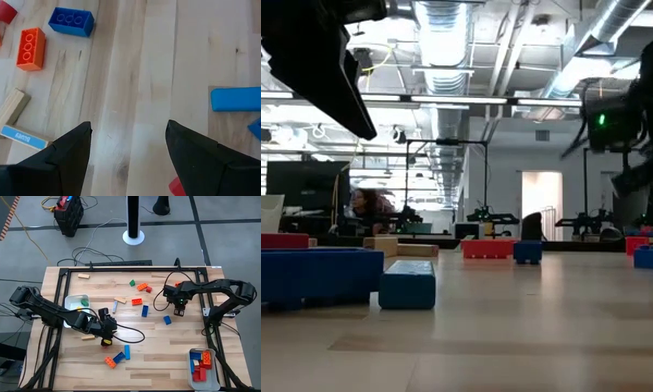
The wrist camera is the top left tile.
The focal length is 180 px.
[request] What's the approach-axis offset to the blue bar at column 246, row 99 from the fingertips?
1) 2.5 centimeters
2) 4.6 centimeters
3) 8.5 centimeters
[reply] 3) 8.5 centimeters
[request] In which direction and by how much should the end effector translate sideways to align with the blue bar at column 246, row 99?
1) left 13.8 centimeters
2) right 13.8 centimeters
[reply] 2) right 13.8 centimeters
